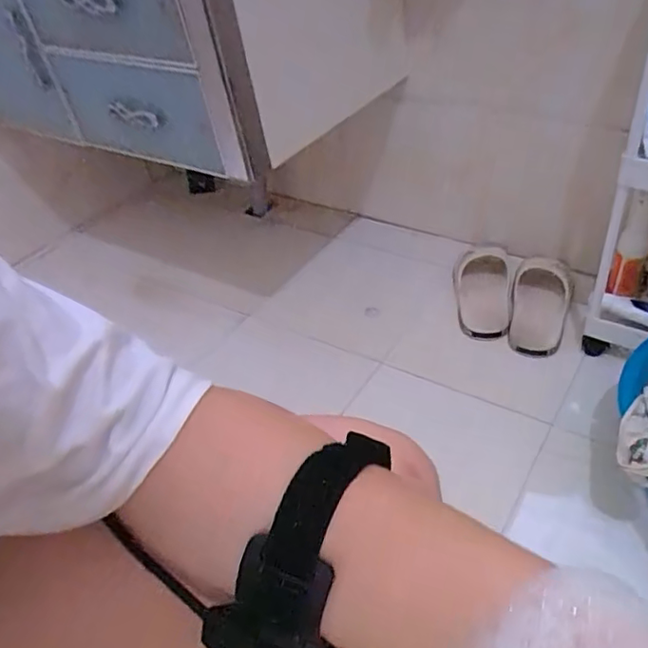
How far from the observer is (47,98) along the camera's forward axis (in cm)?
98.1

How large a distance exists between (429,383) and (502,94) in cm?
49.0

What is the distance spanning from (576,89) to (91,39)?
0.71m

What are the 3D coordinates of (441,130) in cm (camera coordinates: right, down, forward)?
(22.2, -36.0, 108.1)

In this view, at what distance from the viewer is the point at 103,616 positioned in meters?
0.33

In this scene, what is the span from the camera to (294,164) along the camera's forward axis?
1363 mm

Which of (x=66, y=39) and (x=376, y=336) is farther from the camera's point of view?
(x=376, y=336)

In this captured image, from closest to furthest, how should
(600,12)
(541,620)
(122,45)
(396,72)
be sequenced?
(541,620)
(600,12)
(122,45)
(396,72)

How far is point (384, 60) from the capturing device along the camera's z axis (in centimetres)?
102.8

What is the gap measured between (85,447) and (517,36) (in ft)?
2.76

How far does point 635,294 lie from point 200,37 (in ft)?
2.43

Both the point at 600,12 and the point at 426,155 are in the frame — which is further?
the point at 426,155

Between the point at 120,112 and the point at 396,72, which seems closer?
the point at 120,112

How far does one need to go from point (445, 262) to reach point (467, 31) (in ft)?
1.35

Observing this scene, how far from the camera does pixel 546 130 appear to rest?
37.45 inches

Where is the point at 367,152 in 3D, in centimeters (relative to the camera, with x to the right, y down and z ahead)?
(9.6, -36.3, 124.3)

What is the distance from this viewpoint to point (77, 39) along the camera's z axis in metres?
0.86

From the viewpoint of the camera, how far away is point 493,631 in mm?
172

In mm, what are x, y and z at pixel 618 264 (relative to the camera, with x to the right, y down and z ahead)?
(474, -95, 895)

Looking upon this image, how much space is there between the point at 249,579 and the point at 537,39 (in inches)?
33.11

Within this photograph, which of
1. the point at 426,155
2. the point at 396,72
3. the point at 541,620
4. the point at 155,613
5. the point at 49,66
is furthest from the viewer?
the point at 426,155

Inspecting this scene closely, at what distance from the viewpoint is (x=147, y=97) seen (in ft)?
2.79

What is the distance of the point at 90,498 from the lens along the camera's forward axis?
0.26 meters
